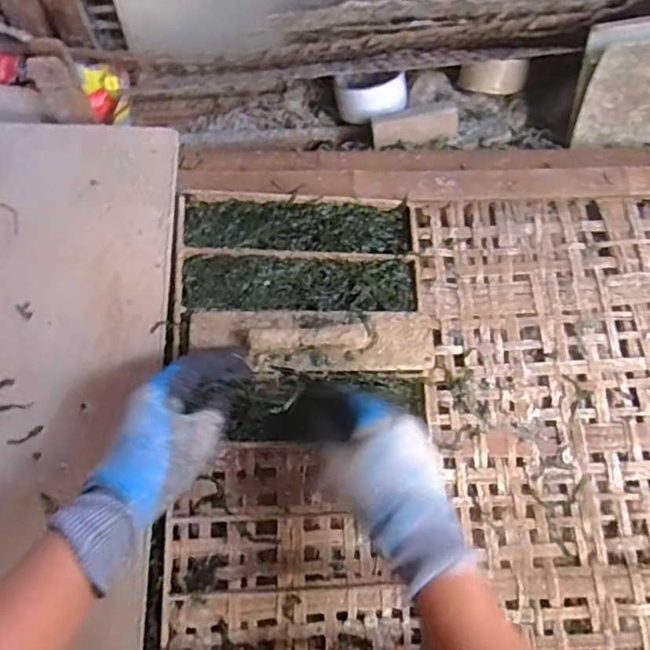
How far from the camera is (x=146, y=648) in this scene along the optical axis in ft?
1.48

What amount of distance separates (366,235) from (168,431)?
28.4 cm

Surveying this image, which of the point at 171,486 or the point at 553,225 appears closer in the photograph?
the point at 171,486

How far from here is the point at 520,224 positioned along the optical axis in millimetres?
607

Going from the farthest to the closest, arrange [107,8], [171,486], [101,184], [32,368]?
[107,8] → [101,184] → [32,368] → [171,486]

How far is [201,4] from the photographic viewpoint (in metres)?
0.66

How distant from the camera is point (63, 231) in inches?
21.47

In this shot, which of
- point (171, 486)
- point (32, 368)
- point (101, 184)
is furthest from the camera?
point (101, 184)

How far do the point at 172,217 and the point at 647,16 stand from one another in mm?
513

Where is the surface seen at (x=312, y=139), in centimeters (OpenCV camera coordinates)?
(-1.6, -22.5, 71.2)

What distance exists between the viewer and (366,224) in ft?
1.91

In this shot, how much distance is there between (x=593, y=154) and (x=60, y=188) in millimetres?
565

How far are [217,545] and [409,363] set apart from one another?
0.23 meters

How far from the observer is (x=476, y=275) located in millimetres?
595

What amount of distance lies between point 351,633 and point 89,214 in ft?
1.46

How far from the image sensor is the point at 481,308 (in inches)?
23.07

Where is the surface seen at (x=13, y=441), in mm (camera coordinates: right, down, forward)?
(-258, 97, 486)

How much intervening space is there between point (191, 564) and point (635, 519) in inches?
15.62

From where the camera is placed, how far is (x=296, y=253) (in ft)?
1.85

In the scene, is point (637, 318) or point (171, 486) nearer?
point (171, 486)

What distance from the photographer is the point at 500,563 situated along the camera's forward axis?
523mm

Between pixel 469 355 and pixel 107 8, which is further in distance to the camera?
pixel 107 8

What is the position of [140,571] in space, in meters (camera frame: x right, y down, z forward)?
(-0.146, 0.195, 0.462)
